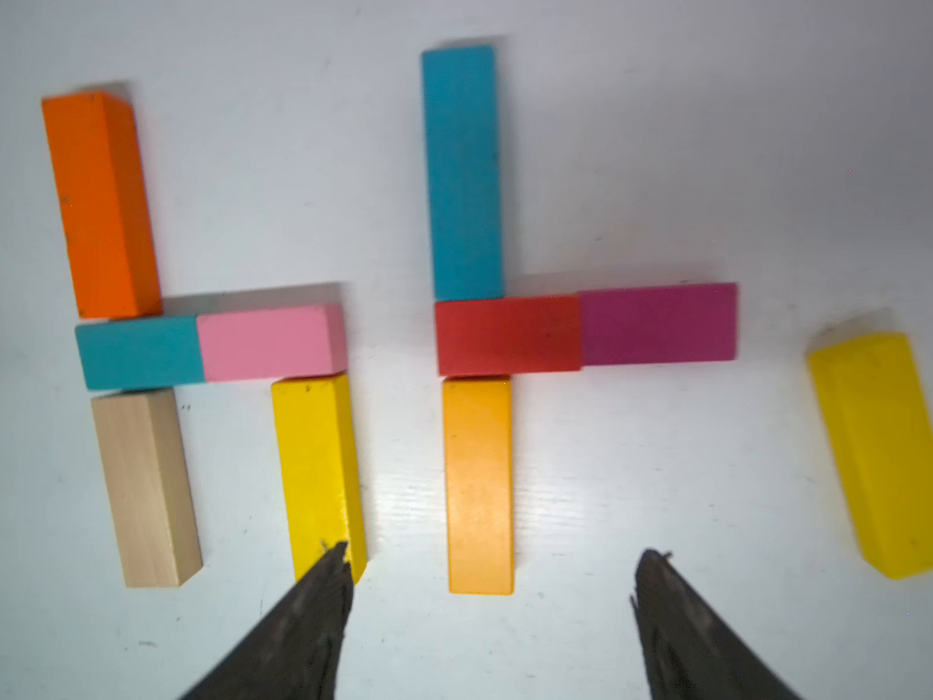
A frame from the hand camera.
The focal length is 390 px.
* **TCP to the loose yellow wooden block along tool axis:** 57 mm
* **L/R offset to the loose yellow wooden block:** right by 155 mm
